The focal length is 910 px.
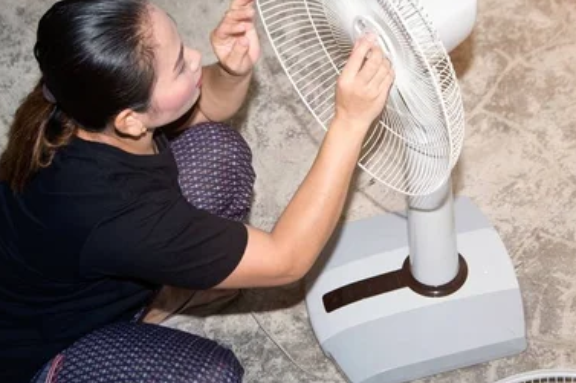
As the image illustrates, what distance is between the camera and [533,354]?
1.76 metres

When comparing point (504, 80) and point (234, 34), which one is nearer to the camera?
point (234, 34)

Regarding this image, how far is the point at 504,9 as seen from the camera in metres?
2.22

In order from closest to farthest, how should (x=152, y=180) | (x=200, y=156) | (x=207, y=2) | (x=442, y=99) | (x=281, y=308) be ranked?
(x=442, y=99), (x=152, y=180), (x=200, y=156), (x=281, y=308), (x=207, y=2)

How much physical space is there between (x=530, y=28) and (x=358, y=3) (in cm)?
118

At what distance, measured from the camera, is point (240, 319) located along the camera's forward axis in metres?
1.91

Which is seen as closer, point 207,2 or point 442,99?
point 442,99

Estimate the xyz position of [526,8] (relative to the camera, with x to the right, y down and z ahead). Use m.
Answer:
(0.59, -0.45, 2.22)

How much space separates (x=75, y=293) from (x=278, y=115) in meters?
0.91

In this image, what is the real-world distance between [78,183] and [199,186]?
0.34m

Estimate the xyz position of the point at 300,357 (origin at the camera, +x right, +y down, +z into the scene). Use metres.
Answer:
(0.03, 0.34, 1.84)

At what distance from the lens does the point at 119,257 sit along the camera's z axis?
1.26 meters

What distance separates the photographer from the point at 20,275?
4.45 feet

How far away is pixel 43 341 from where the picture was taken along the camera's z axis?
4.65ft

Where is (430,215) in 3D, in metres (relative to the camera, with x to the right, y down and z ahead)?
(0.24, 0.04, 1.52)

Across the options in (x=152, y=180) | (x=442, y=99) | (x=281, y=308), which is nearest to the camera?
(x=442, y=99)

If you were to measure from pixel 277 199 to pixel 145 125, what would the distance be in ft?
2.55

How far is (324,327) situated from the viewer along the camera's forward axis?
176 centimetres

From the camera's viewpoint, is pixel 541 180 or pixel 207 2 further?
pixel 207 2

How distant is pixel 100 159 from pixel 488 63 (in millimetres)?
1178

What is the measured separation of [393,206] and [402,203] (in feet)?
0.07

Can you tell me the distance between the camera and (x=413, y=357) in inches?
66.7

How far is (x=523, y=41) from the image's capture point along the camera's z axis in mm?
2168
